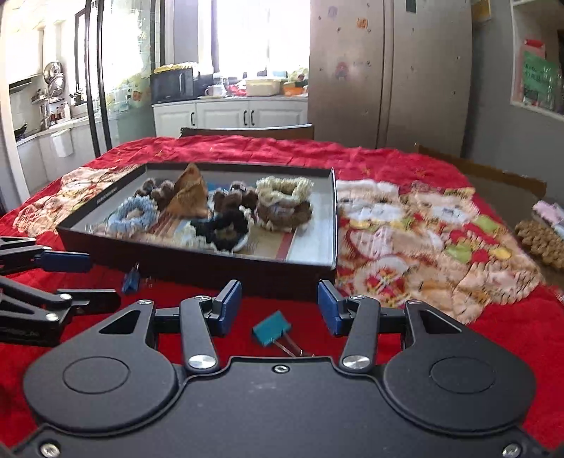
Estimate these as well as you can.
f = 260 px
What's the camera depth reading for pixel (109, 28)?
A. 128 cm
B. 899 cm
C. 469 cm
D. 245 cm

A. 128 cm

depth of pixel (80, 221)
A. 27 cm
B. 56 cm
C. 13 cm
D. 7 cm

A. 27 cm

By how much does the camera's distance to pixel (84, 111) exceed its distance to pixel (171, 195)?
A. 916 cm
B. 1886 cm
C. 216 cm
D. 445 cm

C. 216 cm

camera distance: pixel (413, 239) less than pixel (241, 177)?
A. No
B. Yes

B. Yes

